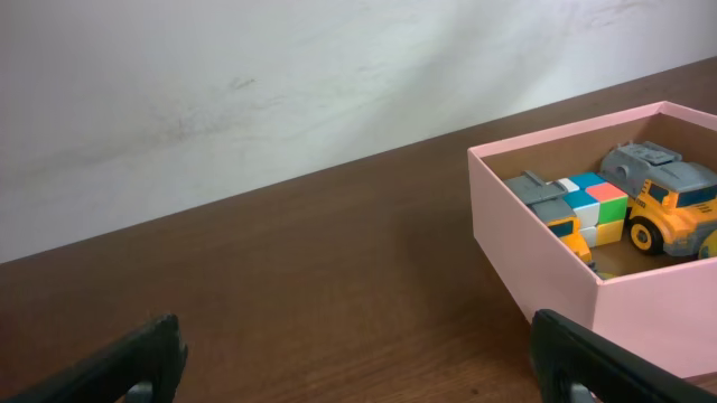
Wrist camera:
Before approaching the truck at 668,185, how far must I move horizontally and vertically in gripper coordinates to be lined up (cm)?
To center the truck at 668,185 on the tool axis, the gripper moves 24.4 cm to the right and 4.1 cm down.

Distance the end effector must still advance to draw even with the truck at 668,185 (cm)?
About 19.2 cm, forward only.

